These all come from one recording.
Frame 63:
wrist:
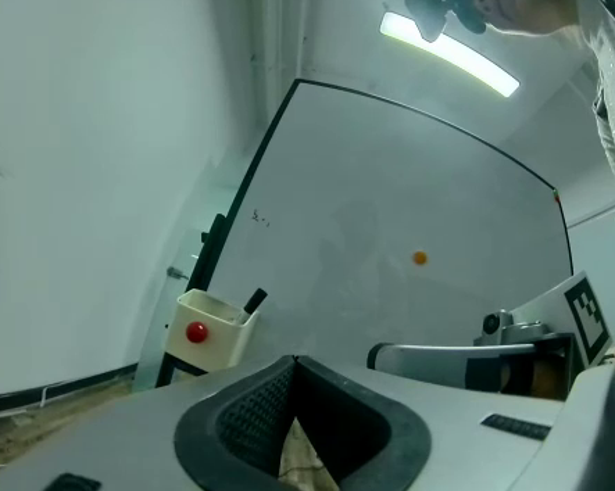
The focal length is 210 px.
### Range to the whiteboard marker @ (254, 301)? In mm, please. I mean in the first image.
I'd say 312mm.

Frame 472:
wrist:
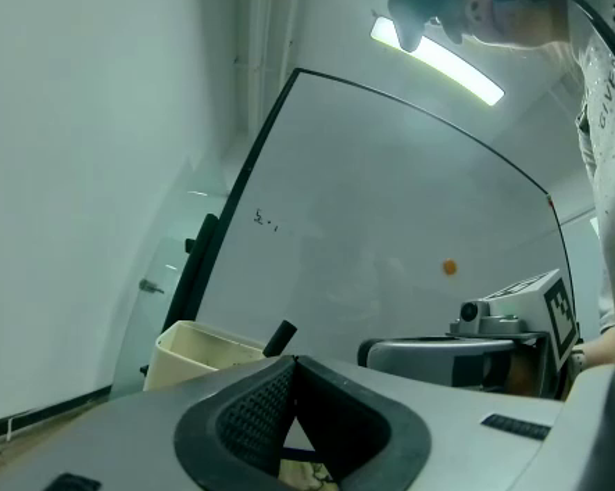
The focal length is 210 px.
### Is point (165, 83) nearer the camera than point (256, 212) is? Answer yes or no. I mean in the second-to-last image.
no

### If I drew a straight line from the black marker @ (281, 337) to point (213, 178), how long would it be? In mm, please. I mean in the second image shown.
The distance is about 2568mm.

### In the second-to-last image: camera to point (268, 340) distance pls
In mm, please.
It's roughly 389mm from the lens.

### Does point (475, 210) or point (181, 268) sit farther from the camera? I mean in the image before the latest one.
Farther: point (181, 268)

